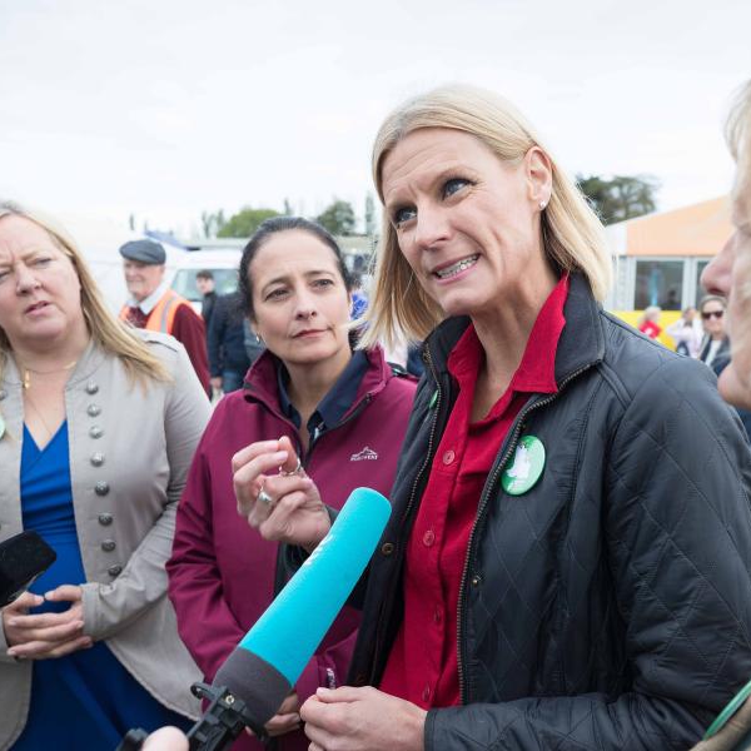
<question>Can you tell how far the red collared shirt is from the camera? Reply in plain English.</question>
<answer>Seen from the camera, the red collared shirt lies at a depth of 1065 mm.</answer>
